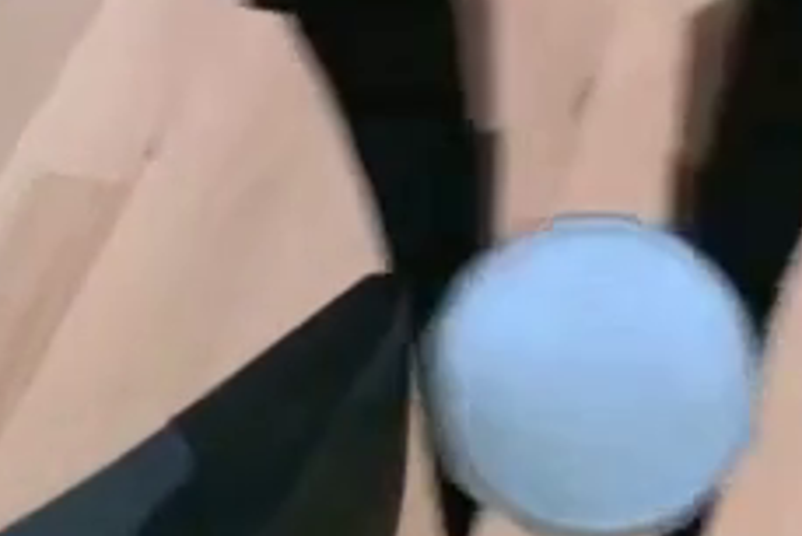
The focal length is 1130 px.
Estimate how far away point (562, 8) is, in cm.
44.1
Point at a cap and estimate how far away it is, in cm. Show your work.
Position in the image: (590, 376)
Endpoints: (419, 365), (754, 399)
Size in pixels = sqrt((754 - 419)^2 + (399 - 365)^2) = 337 px
Actual size: about 2.8 cm
Distance = focal length * actual size / size in pixels = 1130 * 2.8 / 337 = 9.4 cm
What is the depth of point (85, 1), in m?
0.433
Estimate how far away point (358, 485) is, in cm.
8.2
